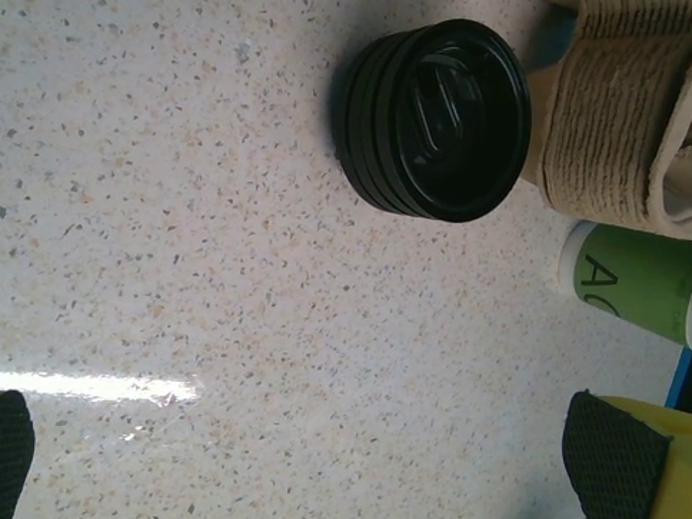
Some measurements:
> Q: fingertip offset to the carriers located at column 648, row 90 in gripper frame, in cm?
right by 16.7 cm, then up by 0.7 cm, then forward by 20.0 cm
